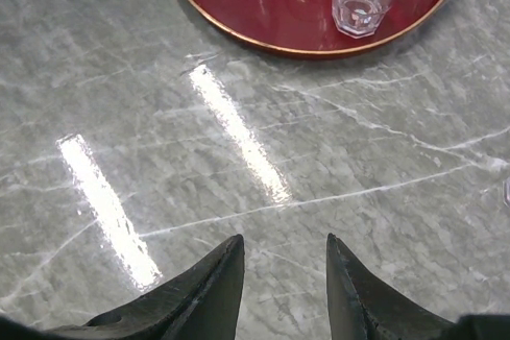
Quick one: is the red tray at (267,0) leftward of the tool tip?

Yes

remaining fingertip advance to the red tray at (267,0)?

Approx. 318 millimeters

